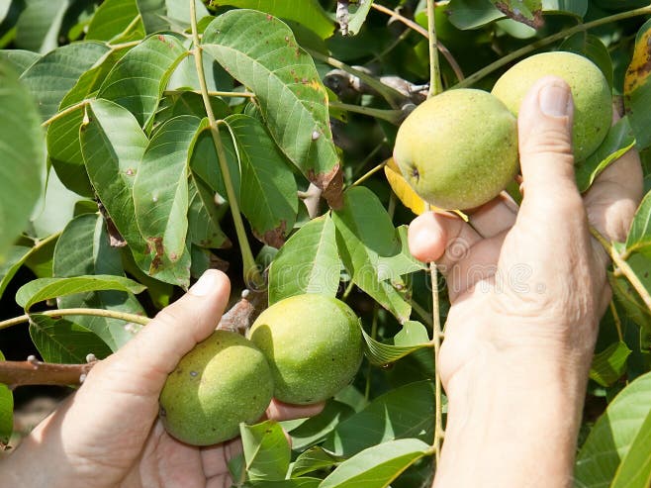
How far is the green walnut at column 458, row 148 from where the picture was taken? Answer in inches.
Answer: 18.7
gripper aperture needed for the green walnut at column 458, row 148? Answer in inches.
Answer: 1.9
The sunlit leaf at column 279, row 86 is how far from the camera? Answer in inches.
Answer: 20.4
